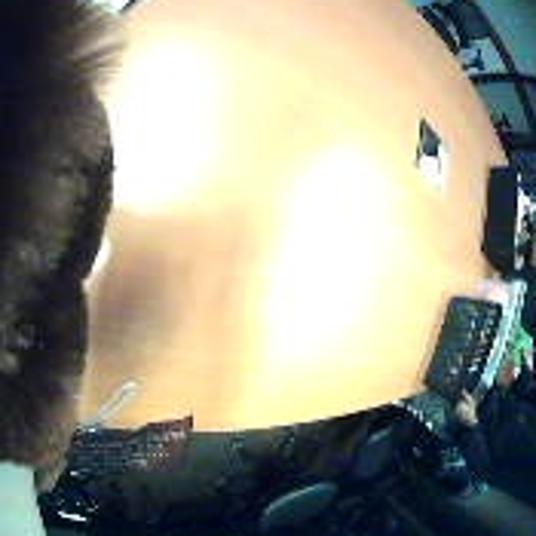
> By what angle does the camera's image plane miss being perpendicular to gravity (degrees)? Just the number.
26
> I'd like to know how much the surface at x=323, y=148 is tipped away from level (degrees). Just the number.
0
